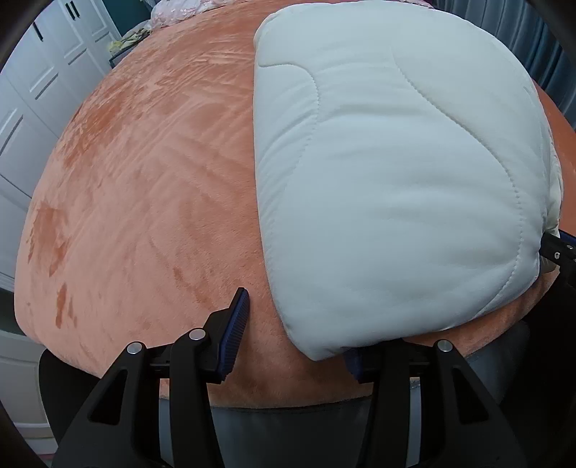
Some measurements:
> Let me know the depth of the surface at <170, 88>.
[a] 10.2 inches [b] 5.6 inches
a
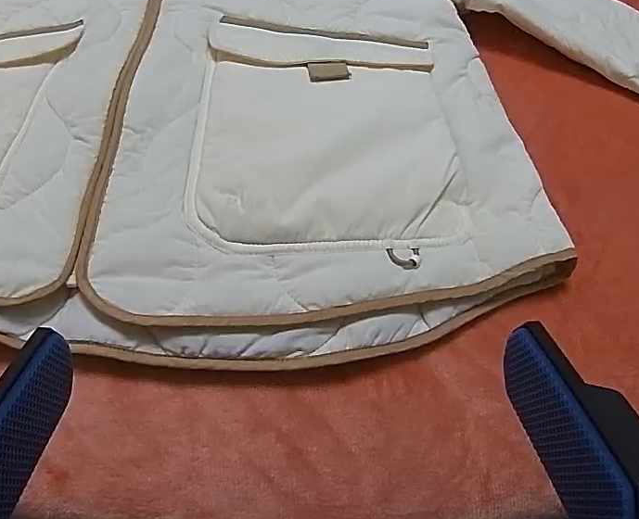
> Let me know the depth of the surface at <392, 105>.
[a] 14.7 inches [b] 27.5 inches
a
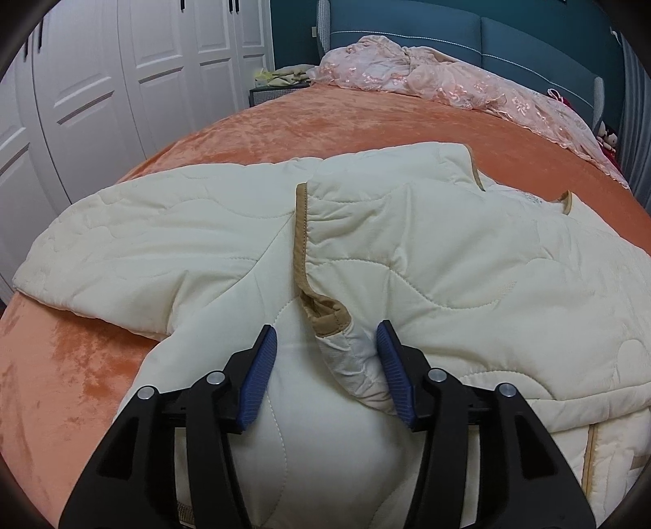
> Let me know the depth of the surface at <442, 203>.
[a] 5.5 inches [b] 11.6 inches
a
